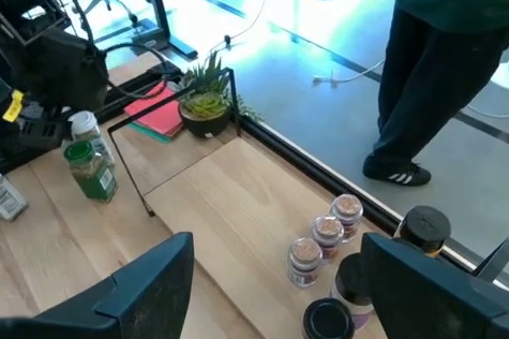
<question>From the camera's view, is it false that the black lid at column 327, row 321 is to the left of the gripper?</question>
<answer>yes</answer>
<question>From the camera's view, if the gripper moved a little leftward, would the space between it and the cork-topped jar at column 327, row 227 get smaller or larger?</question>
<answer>larger</answer>
